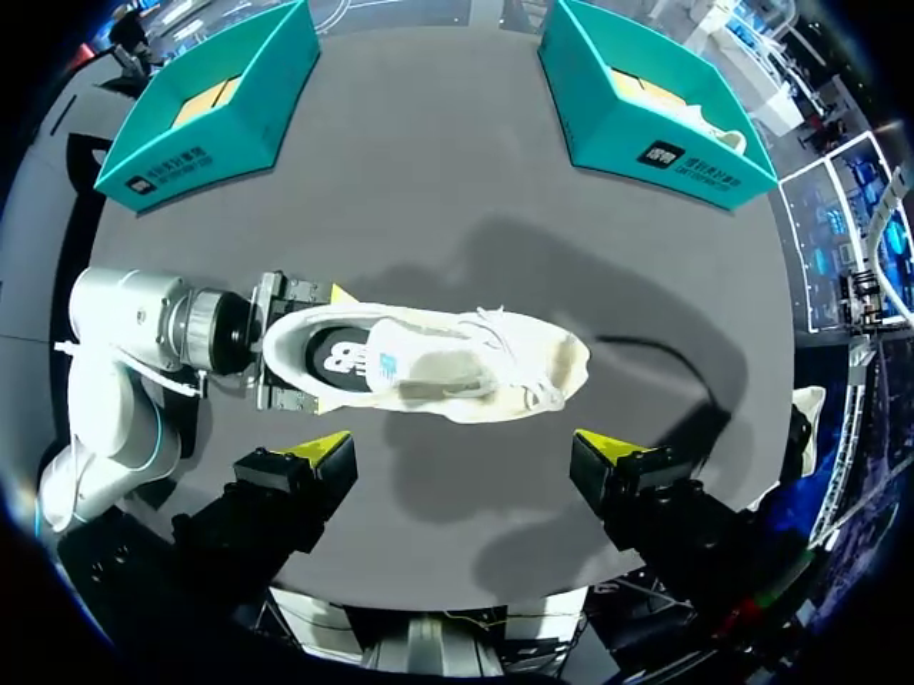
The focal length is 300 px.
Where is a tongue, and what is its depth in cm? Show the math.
Pixel: (402, 353)
Edges: (366, 355), (475, 352)
Apparent size = √((475 − 366)² + (355 − 352)²) = 109 px
True size ≈ 8.5 cm
Distance = focal length × true size ÷ apparent size = 300 × 8.5 ÷ 109 = 23.4 cm
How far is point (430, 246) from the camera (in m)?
0.32
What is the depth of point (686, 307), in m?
0.35
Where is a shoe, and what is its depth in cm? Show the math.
Pixel: (480, 367)
Edges: (422, 411), (428, 311)
Apparent size = √((428 − 422)² + (411 − 311)²) = 100 px
True size ≈ 8.1 cm
Distance = focal length × true size ÷ apparent size = 300 × 8.1 ÷ 100 = 24.3 cm
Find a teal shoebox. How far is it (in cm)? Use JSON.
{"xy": [623, 136], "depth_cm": 26.6}
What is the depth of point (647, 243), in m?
0.35
